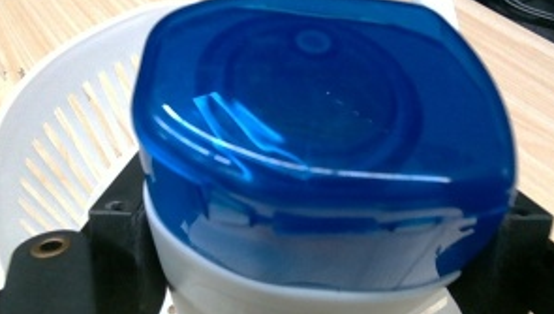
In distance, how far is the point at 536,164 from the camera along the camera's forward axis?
258 mm

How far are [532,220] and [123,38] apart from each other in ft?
0.517

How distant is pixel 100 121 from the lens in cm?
18.1

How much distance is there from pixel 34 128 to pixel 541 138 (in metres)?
0.289

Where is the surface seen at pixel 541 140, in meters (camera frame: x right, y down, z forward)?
(0.170, -0.011, 0.269)

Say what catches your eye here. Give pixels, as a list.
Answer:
- blue-capped white bottle [312,166]

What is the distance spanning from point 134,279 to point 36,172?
98 millimetres

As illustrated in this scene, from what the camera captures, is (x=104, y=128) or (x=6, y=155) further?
(x=104, y=128)

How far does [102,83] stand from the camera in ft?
0.563

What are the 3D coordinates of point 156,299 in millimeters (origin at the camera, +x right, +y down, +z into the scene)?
(-24, 28, 81)

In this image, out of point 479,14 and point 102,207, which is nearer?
point 102,207

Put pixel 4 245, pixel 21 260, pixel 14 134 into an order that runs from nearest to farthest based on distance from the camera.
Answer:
1. pixel 21 260
2. pixel 4 245
3. pixel 14 134

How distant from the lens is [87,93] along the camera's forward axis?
0.167 m

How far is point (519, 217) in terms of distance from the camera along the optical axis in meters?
0.071

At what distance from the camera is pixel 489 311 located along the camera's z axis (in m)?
0.076

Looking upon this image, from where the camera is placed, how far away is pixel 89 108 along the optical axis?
0.171 meters

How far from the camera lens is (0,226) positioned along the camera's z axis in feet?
0.377

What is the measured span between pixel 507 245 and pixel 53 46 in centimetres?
31.9
